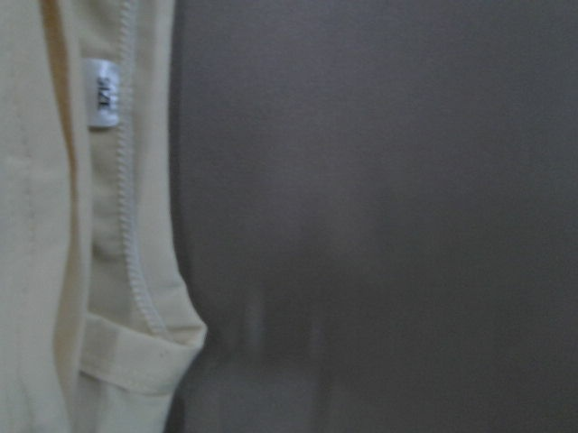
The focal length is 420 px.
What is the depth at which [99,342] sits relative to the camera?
0.138 meters

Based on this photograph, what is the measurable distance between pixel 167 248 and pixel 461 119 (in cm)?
12.7

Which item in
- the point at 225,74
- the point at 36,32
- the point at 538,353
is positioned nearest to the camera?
the point at 36,32

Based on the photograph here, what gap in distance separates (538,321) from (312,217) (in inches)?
4.73

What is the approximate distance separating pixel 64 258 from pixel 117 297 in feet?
0.069

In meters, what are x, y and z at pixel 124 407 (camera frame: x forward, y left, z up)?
(0.140, 0.056, -0.065)

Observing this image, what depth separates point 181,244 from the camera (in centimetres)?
14.5

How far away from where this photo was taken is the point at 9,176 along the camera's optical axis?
0.123 metres

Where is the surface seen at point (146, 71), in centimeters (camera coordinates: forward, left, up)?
(13.6, 4.7, 4.7)

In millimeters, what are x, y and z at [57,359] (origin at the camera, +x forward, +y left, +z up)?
(134, 75, -47)

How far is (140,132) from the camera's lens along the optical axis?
0.137 metres

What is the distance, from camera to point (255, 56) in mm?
148

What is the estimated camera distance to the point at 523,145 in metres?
0.182

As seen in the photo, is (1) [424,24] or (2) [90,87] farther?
(1) [424,24]

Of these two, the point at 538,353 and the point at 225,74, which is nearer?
the point at 225,74

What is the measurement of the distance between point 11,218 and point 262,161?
0.265 ft

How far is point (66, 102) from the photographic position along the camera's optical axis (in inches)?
4.97

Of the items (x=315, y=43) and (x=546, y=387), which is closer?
(x=315, y=43)

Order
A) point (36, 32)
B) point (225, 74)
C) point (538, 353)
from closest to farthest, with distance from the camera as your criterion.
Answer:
point (36, 32), point (225, 74), point (538, 353)

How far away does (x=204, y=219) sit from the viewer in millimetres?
147

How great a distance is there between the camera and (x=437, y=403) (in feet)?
0.586

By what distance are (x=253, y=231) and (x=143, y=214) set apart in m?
0.038
